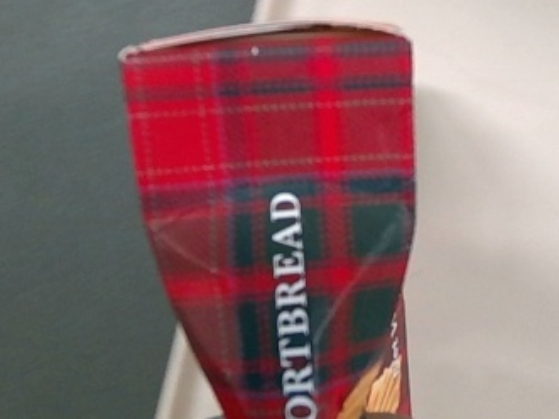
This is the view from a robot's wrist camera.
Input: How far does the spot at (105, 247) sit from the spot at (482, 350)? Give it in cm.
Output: Approximately 14.2 cm
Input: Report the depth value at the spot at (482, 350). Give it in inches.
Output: Approximately 9.2 in
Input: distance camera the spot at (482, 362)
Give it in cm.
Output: Approximately 23.4 cm
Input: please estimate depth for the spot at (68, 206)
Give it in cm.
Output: Approximately 24.9 cm
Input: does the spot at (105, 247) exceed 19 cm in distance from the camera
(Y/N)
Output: Y
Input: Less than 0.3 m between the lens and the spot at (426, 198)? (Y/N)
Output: Y
